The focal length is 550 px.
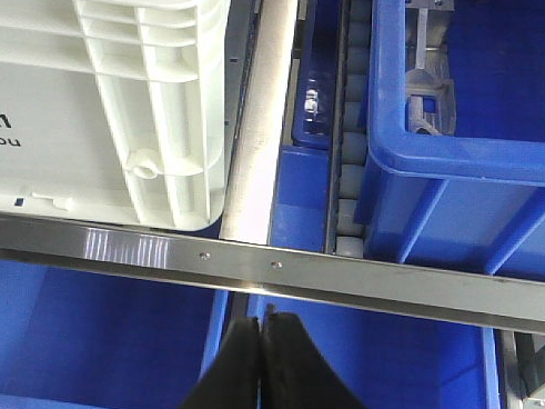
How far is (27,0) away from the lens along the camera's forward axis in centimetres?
25.1

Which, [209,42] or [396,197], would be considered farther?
[396,197]

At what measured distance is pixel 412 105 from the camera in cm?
51.6

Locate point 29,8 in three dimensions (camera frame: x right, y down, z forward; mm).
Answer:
(-113, -91, 255)

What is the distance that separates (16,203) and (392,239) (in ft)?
0.942

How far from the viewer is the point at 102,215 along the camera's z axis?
422 millimetres

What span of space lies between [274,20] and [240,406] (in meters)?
0.512

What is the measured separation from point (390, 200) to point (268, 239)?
4.27 inches

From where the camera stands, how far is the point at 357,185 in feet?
1.565

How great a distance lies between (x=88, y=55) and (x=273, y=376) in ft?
0.751

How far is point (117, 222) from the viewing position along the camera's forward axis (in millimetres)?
421

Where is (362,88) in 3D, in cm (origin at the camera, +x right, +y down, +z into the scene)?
(8.7, -11.2, 53.1)

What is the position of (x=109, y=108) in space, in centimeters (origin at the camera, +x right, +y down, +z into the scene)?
(-9.1, -5.4, 30.6)

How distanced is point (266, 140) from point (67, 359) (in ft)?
1.782

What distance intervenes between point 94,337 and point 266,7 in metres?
0.561

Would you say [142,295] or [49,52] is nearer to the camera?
[49,52]

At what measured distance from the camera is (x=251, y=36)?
54.9 centimetres

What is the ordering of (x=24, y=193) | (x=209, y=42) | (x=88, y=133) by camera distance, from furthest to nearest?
(x=24, y=193) > (x=88, y=133) > (x=209, y=42)

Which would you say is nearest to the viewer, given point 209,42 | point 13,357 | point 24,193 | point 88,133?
point 209,42

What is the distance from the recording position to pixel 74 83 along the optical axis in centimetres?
29.9

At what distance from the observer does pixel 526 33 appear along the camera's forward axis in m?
0.586

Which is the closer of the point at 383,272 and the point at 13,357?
the point at 383,272

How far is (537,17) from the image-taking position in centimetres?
60.0
